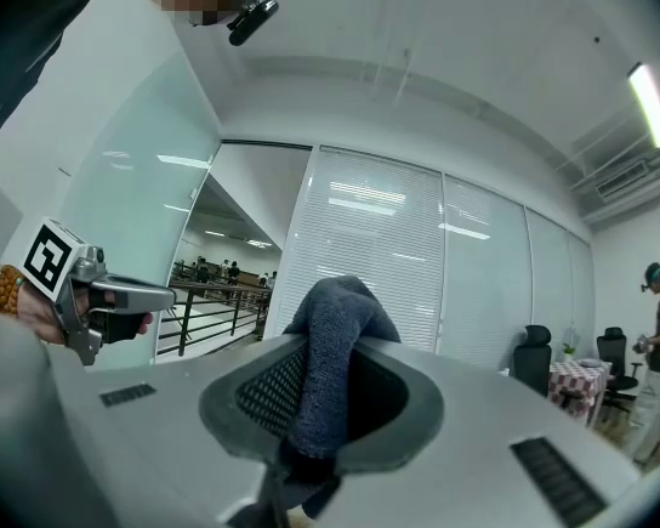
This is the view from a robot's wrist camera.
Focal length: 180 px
The point at (234,96) has a depth from the camera of 1.5m.
Along the camera's viewing axis, the point at (413,338) is 1.2m out.
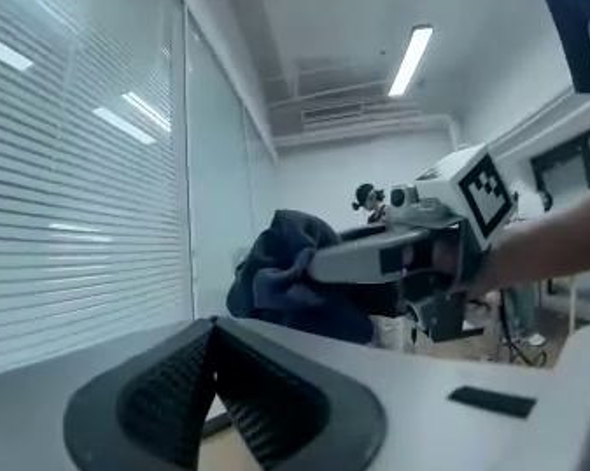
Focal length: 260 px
The point at (412,111) has a depth from the camera of 3.8m.
Along the camera's viewing axis, the point at (287,186) is 4.3m out.
